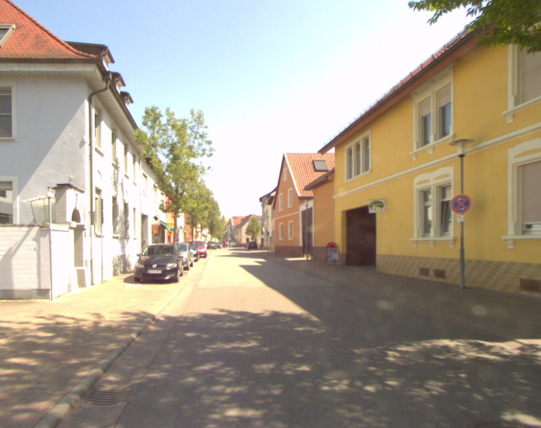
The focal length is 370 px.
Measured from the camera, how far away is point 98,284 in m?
12.4

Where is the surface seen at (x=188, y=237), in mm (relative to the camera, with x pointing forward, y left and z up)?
(63314, 14708, -4109)

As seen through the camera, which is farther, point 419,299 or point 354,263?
point 354,263

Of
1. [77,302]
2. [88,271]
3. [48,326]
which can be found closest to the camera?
[48,326]

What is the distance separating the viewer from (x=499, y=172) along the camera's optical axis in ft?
37.5

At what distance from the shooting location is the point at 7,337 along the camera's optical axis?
18.3 feet

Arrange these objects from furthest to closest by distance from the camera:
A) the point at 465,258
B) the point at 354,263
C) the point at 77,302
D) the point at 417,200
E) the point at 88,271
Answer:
the point at 354,263
the point at 417,200
the point at 465,258
the point at 88,271
the point at 77,302

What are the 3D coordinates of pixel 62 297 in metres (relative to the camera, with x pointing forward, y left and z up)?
(9.52, 5.89, -2.33)

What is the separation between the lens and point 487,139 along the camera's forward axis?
11866 millimetres

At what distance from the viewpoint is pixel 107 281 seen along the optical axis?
13.8 m

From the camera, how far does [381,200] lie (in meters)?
17.6

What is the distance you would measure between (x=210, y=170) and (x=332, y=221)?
9226 mm

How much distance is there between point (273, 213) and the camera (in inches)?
1830

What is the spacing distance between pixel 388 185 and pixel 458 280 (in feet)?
19.1

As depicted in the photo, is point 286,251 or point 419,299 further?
point 286,251

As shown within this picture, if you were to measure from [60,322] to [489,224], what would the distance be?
11681mm

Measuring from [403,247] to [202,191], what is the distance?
1782cm

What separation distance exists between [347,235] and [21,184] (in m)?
17.3

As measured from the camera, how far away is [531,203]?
34.8 feet

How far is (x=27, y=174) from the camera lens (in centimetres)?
1129

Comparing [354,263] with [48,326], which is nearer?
[48,326]

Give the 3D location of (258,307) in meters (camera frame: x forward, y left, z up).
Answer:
(8.85, 0.35, -2.27)

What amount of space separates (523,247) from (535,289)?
1.06 metres
